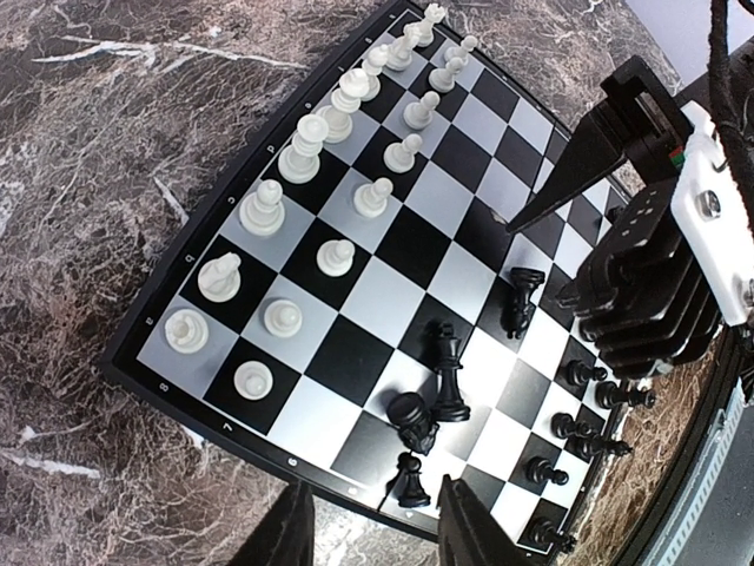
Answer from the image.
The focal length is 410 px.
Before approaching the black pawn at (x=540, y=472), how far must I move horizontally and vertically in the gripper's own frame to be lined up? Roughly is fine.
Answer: 94 millimeters right, 88 millimeters down
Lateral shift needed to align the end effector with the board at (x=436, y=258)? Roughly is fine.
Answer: 31 millimeters right
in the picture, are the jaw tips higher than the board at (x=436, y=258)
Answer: no
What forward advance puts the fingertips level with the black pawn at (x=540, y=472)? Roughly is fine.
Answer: 74 millimeters
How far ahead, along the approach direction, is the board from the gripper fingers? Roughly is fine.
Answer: 124 millimeters
